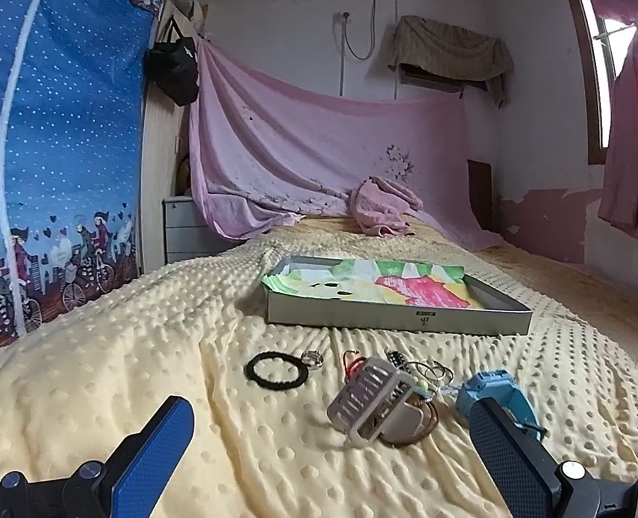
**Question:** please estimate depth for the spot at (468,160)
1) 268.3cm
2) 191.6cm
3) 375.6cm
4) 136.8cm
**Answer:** 2)

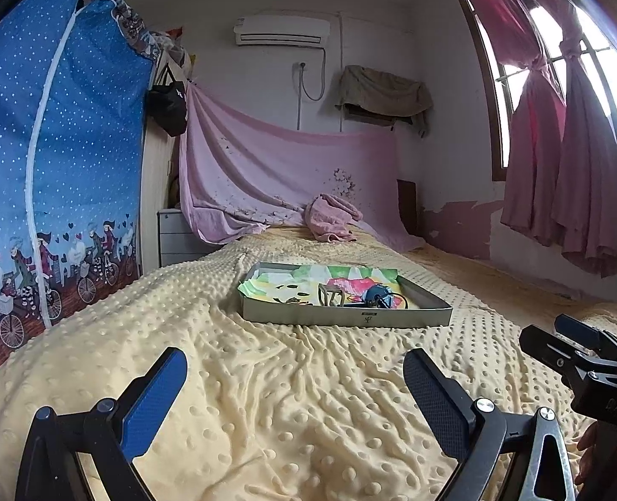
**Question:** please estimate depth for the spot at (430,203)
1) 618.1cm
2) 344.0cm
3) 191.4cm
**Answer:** 3)

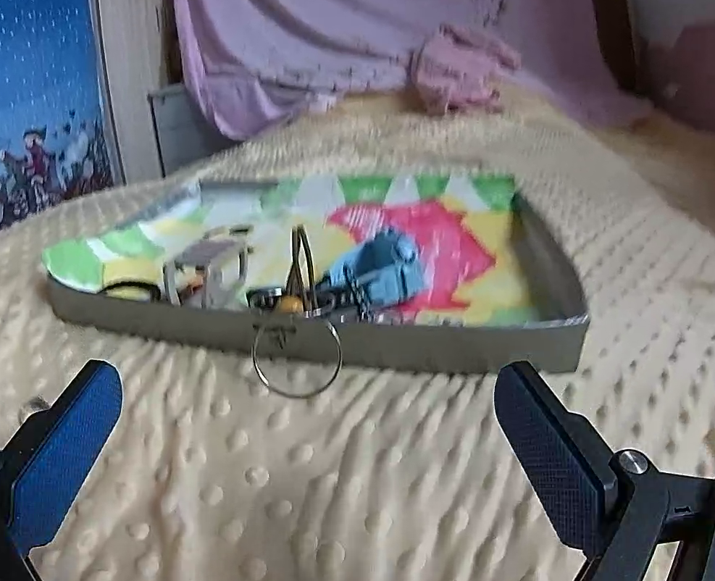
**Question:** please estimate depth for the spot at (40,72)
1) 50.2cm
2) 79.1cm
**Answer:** 2)

